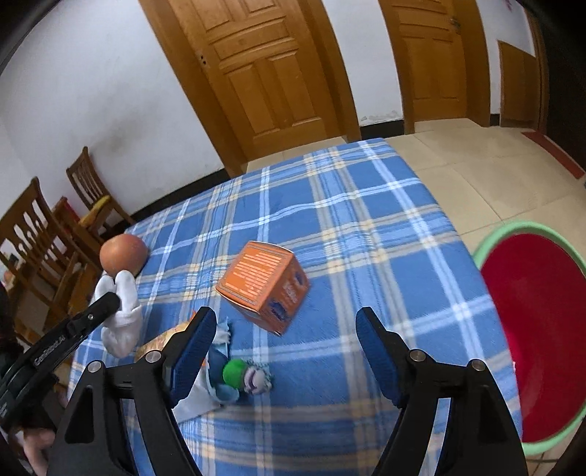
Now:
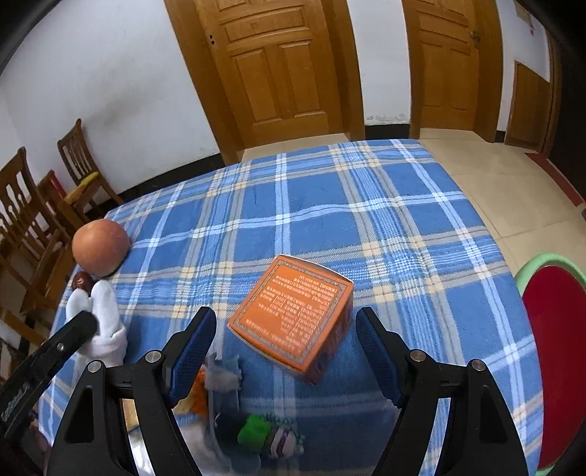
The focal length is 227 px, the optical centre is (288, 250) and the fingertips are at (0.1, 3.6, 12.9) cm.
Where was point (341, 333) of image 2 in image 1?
[295, 293]
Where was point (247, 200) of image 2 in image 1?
[238, 208]
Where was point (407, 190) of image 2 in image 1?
[364, 183]
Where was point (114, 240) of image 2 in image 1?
[135, 250]
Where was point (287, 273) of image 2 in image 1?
[252, 252]
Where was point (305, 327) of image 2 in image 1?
[260, 282]
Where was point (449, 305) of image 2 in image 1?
[393, 271]
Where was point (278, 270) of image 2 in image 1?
[247, 251]
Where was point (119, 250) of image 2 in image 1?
[139, 257]
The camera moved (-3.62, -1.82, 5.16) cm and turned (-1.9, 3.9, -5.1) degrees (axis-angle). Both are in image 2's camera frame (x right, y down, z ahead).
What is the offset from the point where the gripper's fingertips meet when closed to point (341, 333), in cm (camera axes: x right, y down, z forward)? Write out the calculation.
Same point in image 1: (295, 293)
Lens distortion: small
Corrected for the turn = (295, 293) rotated by (1.9, -3.9, 5.1) degrees = (276, 285)
Disparity in x = 276 - 341 = -65 px
Pixels from centre = 276 - 288 = -12 px
Depth = (focal length * move right - pixels from centre * move ahead) / disparity = (227 * (-3.62) - (-12) * 5.16) / (-65) = (-821.74 - (-61.92)) / (-65) = -759.82 / (-65) = 11.7 cm
Right of the camera ~ 3.0 cm
Down from the camera ~ 4.6 cm
From the fingertips = (right, down, depth) - fingertips = (3.0, 4.6, 11.7) - (0.1, 3.6, 12.9) = (2.9, 1.0, -1.2) cm
Is that point where the fingertips would close? maybe
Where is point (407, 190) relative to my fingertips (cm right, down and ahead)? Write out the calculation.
Same point in image 1: (364, 183)
Lens distortion: too large to triangulate
Depth ~ 18.7 cm
Right of the camera ~ 11.2 cm
Down from the camera ~ -5.7 cm
From the fingertips = (right, down, depth) - fingertips = (11.2, -5.7, 18.7) - (0.1, 3.6, 12.9) = (11.1, -9.3, 5.8) cm
Is that point where the fingertips would close? no
